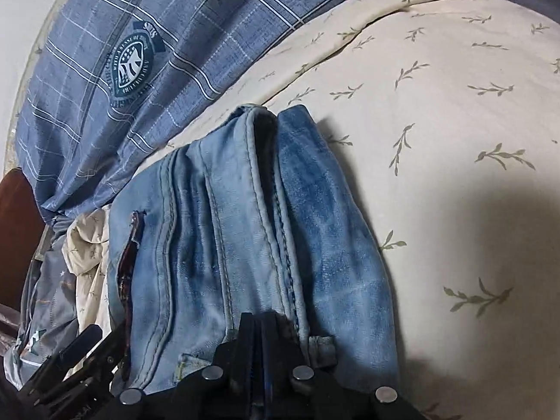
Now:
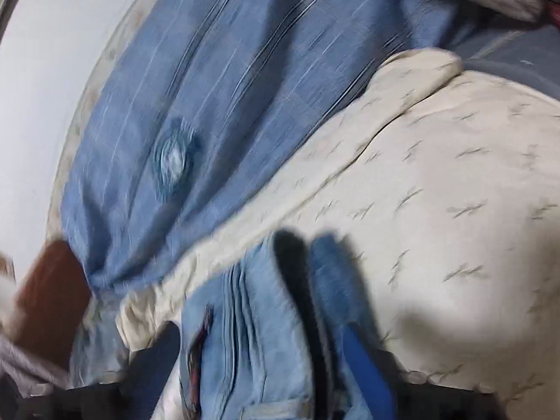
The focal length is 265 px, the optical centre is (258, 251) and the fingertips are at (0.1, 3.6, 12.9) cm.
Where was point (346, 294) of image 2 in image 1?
[328, 181]
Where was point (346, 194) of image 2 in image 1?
[328, 79]
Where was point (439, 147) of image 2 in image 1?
[448, 36]
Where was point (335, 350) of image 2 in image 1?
[311, 266]
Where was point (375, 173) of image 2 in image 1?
[366, 56]
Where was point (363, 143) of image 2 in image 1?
[352, 33]
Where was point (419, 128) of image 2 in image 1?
[422, 20]
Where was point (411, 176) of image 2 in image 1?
[414, 54]
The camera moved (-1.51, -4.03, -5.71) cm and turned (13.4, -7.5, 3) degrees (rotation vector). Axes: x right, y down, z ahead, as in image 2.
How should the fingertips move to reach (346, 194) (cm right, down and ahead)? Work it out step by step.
Match in image 1: (328, 79)
Lens distortion: too large to triangulate
Estimated depth ≈ 24.9 cm
Right of the camera ≈ 8.7 cm
Down from the camera ≈ -5.7 cm
From the fingertips = (right, down, depth) - fingertips = (8.7, -5.7, 24.9) - (0.1, 3.6, 12.9) = (8.6, -9.3, 12.0) cm
Between the fingers? no
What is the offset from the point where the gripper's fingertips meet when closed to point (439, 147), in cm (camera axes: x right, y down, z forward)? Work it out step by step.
Match in image 1: (448, 36)
Lens distortion: too large to triangulate
Estimated depth ≈ 16.5 cm
Right of the camera ≈ 14.6 cm
Down from the camera ≈ -8.3 cm
From the fingertips = (right, down, depth) - fingertips = (14.6, -8.3, 16.5) - (0.1, 3.6, 12.9) = (14.5, -11.9, 3.6) cm
Between the fingers? no
